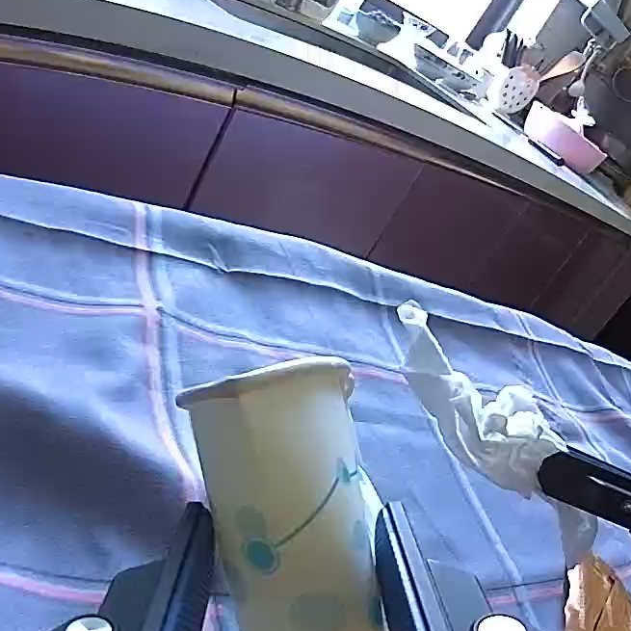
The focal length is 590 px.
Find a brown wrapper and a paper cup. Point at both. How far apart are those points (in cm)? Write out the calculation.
Brown wrapper: pixel (609, 629), depth ≈ 26.6 cm
Paper cup: pixel (276, 429), depth ≈ 11.3 cm
Difference across the image ≈ 21.6 cm
Depth difference = 26.6 − 11.3 = 15.3 cm
Straight-line distance = √(difference across the image² + depth difference²) = √(21.6² + 15.3²) = 26.5 cm
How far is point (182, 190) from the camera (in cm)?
62.7
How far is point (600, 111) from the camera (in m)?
1.613
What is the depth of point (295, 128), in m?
0.640
